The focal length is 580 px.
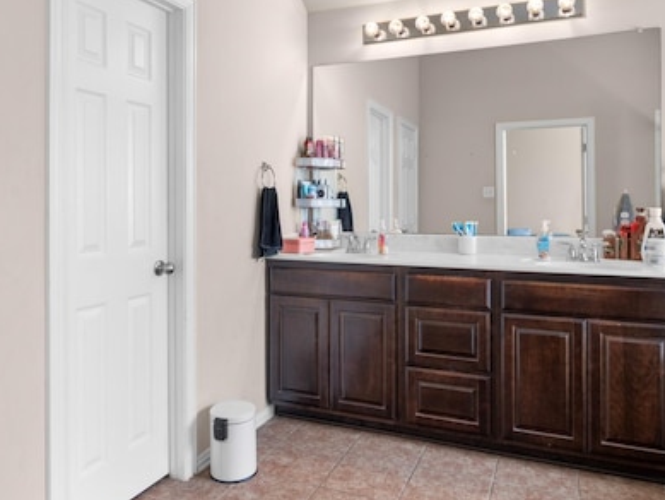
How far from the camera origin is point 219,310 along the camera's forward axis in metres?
2.76

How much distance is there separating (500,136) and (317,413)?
70.9 inches

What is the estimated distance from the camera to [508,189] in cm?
317

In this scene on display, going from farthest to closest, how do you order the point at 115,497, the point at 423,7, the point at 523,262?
the point at 423,7
the point at 523,262
the point at 115,497

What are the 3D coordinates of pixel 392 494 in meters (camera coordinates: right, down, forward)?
(0.24, 0.99, 2.42)

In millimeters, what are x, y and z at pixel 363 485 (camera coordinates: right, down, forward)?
(127, 986, 2493)

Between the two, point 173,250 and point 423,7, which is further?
point 423,7

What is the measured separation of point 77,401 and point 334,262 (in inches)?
55.4

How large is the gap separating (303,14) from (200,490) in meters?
2.68

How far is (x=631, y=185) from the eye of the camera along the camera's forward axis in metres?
2.91

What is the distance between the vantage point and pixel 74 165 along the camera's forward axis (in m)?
1.97

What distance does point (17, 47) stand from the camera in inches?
65.5

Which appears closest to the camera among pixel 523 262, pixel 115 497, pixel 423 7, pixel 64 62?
pixel 64 62

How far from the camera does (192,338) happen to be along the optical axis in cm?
253

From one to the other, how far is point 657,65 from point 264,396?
2.62 m

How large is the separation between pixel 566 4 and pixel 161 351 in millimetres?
2610

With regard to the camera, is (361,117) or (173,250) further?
(361,117)

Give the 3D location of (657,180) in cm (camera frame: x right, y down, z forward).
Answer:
(159, -34, 286)

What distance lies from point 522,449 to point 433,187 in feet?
4.75

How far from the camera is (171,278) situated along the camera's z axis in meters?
2.49

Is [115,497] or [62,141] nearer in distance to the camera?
[62,141]

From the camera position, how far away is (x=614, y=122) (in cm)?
294

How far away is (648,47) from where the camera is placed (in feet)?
9.36
